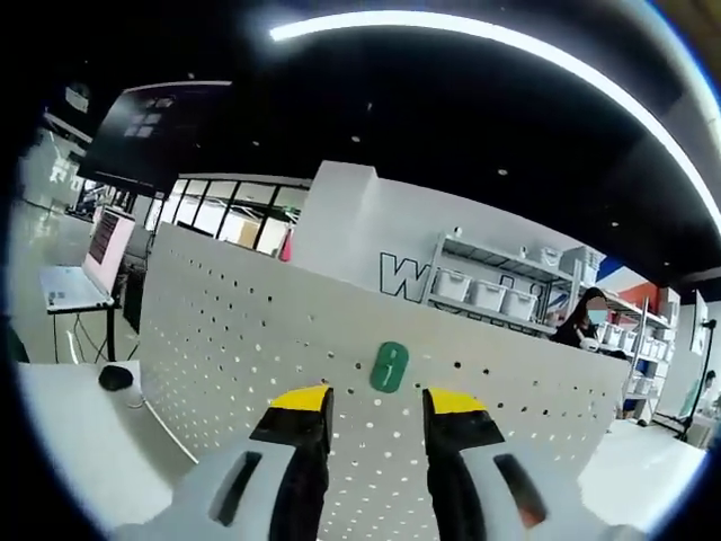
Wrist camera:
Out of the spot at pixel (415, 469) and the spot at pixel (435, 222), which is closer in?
The spot at pixel (415, 469) sits closer.
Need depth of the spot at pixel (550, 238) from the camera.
Depth: 2.41 metres.
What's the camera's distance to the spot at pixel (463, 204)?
The spot at pixel (463, 204) sits about 2.68 metres away.
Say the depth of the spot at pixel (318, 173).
The spot at pixel (318, 173) sits about 2.90 metres away.
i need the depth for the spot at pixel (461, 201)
The spot at pixel (461, 201) sits about 2.69 metres away.
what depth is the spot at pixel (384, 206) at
I'd estimate 2.84 metres.
